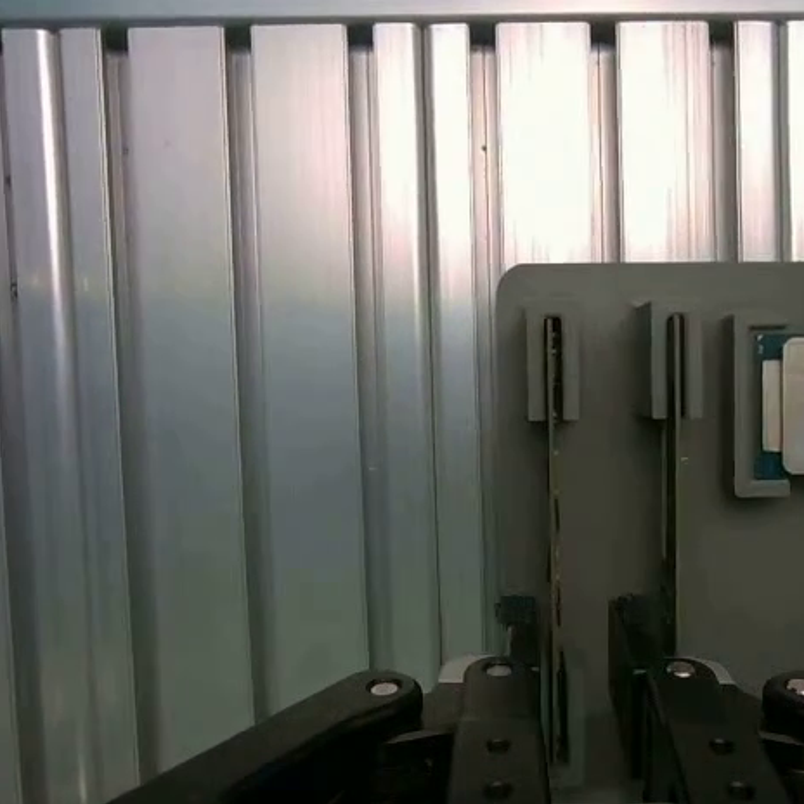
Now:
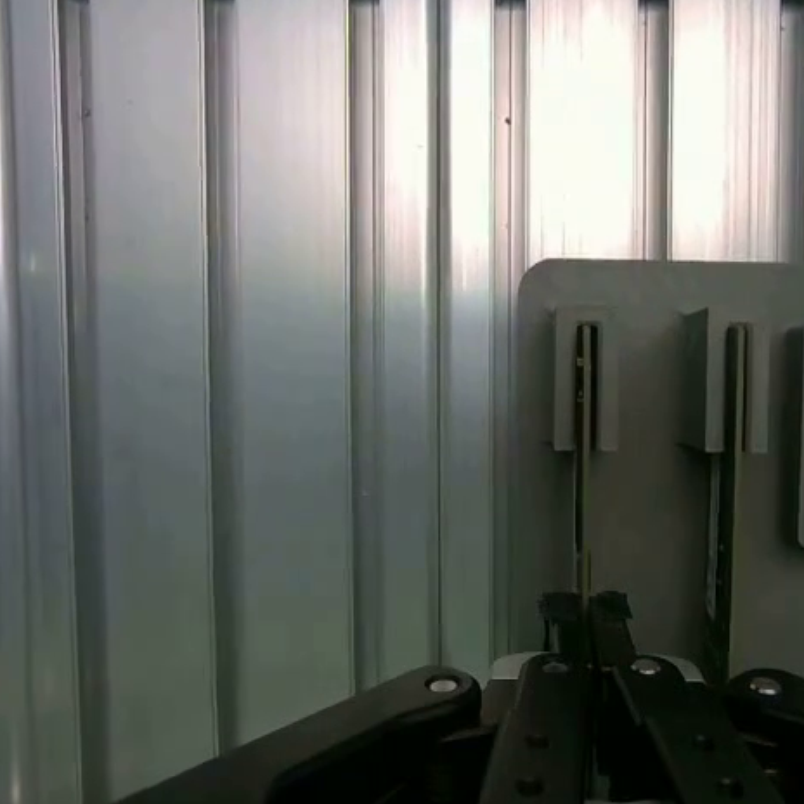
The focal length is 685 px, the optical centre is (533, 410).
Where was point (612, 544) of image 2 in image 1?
[582, 502]
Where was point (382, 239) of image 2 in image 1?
[380, 252]
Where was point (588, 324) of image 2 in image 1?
[552, 317]
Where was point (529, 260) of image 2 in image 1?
[504, 267]
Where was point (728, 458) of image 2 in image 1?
[671, 423]
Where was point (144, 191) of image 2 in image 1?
[177, 217]
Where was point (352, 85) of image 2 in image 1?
[351, 123]
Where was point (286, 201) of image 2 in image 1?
[298, 222]
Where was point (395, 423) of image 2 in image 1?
[397, 407]
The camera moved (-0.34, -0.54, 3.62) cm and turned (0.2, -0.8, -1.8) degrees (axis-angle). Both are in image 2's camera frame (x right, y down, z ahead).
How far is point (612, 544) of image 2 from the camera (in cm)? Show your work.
In image 1: (582, 502)
Lens distortion: small
Without the rotation = (582, 502) rotated by (-0.2, 0.8, 1.8) degrees = (589, 506)
Disparity in y = 506 - 544 = -38 px
Pixels from centre = 506 - 410 = 96 px
Depth = (focal length · move down - pixels from centre · move ahead) / disparity = (685 · (-0.54) - 96 · 3.62) / (-38) = (-369.9 - 347.52) / (-38) = -717.42 / (-38) = 18.9 cm
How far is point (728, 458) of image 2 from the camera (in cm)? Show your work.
In image 1: (671, 423)
Lens distortion: small
Without the rotation = (671, 423) rotated by (-0.2, 0.8, 1.8) degrees = (680, 430)
Disparity in x = 680 - 728 = -48 px
Pixels from centre = 680 - 533 = 147 px
Depth = (focal length · move right - pixels from centre · move ahead) / disparity = (685 · (-0.34) - 147 · 3.62) / (-48) = (-232.9 - 532.14) / (-48) = -765.04 / (-48) = 15.9 cm
